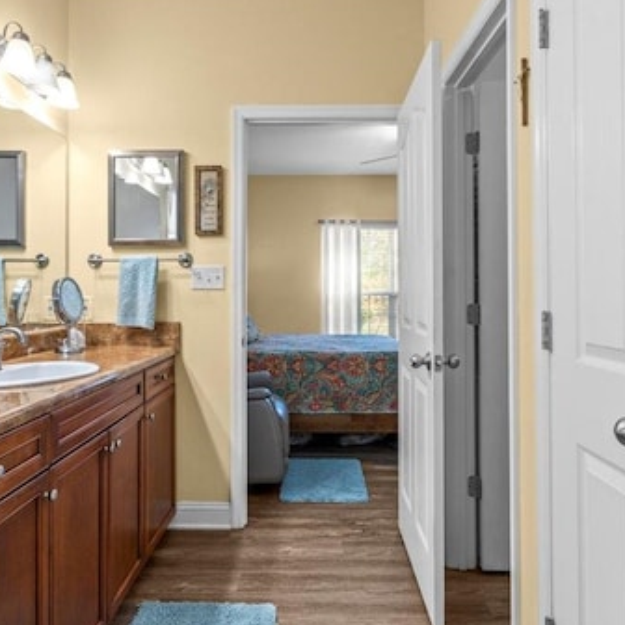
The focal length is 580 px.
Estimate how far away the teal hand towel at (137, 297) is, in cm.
278.7
